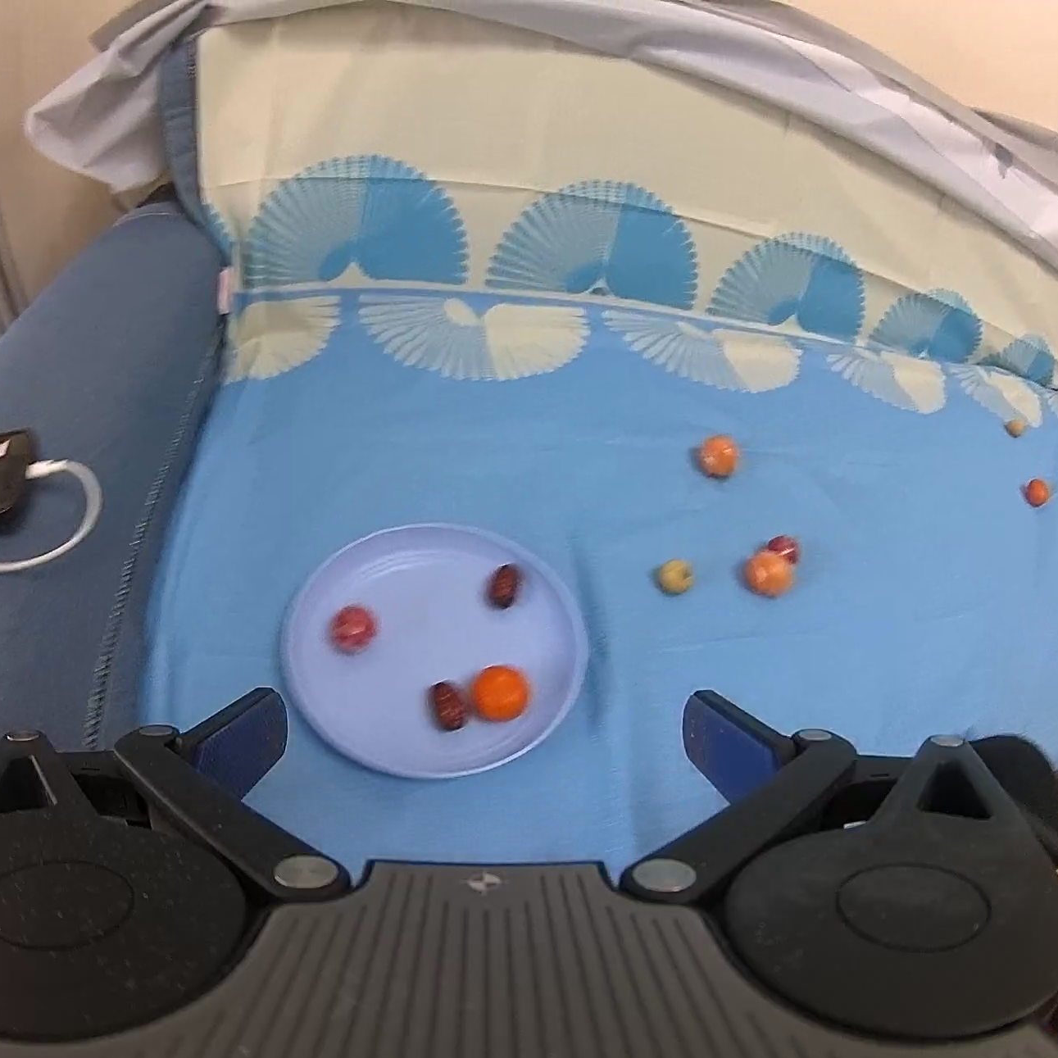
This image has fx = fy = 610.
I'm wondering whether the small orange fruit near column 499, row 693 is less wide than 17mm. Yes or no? no
